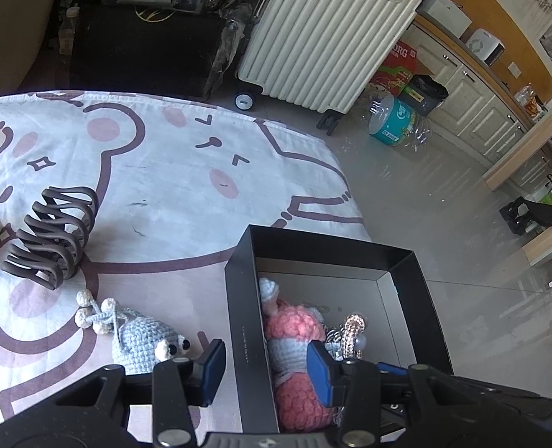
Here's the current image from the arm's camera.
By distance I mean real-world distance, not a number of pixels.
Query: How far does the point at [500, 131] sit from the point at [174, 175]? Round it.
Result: 208 centimeters
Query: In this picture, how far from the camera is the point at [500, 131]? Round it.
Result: 158 centimeters
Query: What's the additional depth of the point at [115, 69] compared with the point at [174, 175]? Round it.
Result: 25 centimeters
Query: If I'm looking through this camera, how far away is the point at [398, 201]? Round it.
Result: 88 centimeters
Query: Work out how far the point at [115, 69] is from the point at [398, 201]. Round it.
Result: 84 centimeters
